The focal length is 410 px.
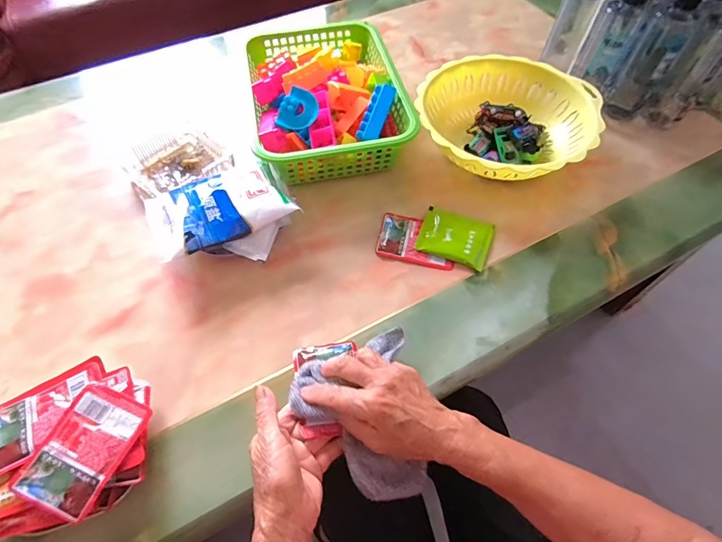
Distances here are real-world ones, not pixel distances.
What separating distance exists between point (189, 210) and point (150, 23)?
39.52 inches

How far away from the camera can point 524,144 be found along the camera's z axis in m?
0.577

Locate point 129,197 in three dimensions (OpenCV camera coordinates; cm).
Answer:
(-32.1, -10.2, 56.8)

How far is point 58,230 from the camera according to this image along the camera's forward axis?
540mm

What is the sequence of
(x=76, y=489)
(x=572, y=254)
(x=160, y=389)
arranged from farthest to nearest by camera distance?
(x=572, y=254) → (x=160, y=389) → (x=76, y=489)

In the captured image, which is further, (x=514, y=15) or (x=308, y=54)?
(x=514, y=15)

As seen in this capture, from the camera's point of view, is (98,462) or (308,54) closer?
(98,462)

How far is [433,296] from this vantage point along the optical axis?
492mm

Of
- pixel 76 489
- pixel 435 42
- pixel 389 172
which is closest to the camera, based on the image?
pixel 76 489

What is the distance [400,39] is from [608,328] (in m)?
0.760

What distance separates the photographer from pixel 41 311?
0.480m

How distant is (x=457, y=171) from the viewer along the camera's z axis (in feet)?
1.956

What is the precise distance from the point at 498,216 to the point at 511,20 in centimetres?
50.8

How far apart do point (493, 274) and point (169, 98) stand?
1.977 ft

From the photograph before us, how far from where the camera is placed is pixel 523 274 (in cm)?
50.8

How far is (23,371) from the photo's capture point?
17.27 inches

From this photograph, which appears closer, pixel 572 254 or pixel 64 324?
pixel 64 324

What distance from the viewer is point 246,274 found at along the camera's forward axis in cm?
50.2

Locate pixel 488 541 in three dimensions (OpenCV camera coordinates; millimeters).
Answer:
(136, 289, 445)

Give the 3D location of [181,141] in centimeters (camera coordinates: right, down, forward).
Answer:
(-27.0, -19.5, 61.8)

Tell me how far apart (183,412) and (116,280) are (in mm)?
200

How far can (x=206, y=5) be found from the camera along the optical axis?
48.28 inches

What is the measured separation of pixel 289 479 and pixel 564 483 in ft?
0.720
